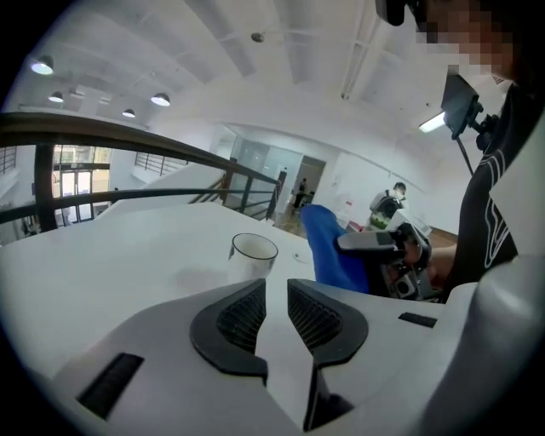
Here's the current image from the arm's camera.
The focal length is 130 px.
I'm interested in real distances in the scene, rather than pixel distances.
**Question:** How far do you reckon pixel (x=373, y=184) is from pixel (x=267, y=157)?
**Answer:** 11.6 feet

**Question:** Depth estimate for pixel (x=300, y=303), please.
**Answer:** 0.3 feet

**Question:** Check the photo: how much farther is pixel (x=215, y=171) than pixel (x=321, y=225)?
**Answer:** 8.4 feet

